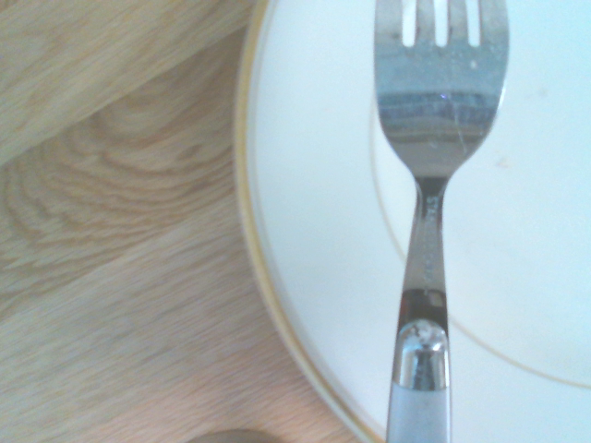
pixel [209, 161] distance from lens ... 8 inches.
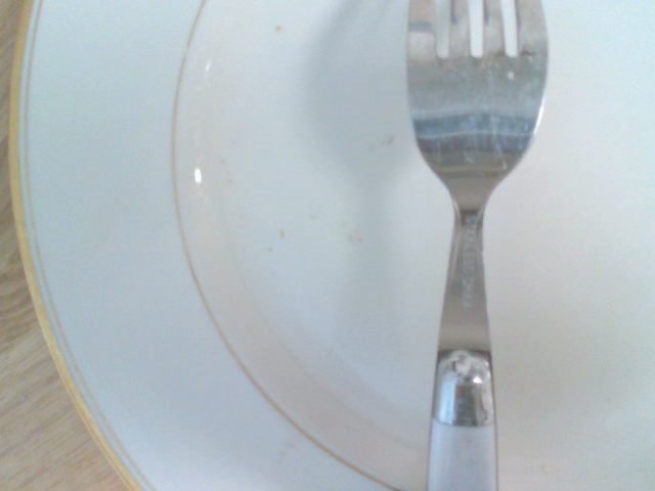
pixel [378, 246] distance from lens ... 7 inches.
